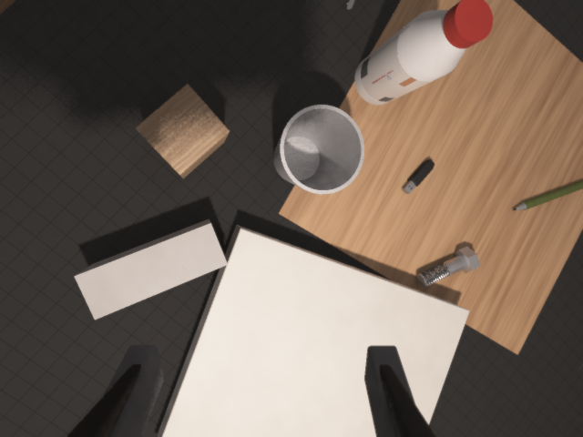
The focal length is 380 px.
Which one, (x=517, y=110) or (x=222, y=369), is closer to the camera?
(x=222, y=369)

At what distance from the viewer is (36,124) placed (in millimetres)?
327

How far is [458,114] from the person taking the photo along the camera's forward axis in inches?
16.65

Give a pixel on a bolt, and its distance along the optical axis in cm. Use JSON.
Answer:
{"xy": [450, 267], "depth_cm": 41.0}

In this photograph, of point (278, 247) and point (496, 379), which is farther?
point (496, 379)

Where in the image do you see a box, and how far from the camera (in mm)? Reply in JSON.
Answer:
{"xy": [303, 346], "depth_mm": 355}

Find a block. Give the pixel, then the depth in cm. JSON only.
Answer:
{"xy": [150, 269], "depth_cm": 30.6}

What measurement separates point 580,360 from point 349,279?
36.1 centimetres

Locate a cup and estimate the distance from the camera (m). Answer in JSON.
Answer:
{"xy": [320, 149], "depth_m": 0.378}

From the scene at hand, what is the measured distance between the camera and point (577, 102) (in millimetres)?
461

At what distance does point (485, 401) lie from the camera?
0.456 m

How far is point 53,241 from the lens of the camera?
33.5 centimetres

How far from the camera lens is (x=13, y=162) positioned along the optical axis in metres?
0.324

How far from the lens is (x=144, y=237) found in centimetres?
35.3

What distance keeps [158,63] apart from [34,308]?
244 millimetres

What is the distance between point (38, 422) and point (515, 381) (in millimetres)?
515

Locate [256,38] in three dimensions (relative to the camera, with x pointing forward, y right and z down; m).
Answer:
(0.366, -0.034, -0.173)

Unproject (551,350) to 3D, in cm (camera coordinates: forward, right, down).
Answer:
(47.6, 32.4, 16.4)

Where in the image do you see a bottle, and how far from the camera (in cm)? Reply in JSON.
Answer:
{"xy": [422, 51], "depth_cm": 28.7}

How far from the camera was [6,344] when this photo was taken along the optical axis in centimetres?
33.2

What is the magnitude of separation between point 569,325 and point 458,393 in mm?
173

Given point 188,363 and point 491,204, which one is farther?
point 491,204

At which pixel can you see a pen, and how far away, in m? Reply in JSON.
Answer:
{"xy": [549, 196], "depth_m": 0.448}
